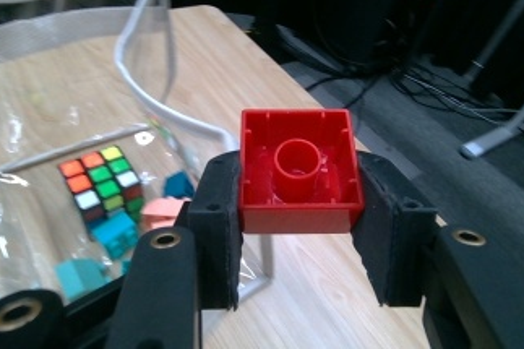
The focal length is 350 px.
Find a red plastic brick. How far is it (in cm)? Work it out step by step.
Pixel: (299, 190)
Opposite edges: (300, 111), (300, 232)
Span in pixels = 232 - 111 = 121 px
True span ~ 3.5 cm
Distance = focal length * true span / span in pixels = 350 * 3.5 / 121 = 10.1 cm
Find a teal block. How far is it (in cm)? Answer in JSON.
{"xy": [81, 278], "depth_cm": 27.9}
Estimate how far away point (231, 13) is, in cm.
170.4
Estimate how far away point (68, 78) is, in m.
0.476
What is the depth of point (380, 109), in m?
1.699
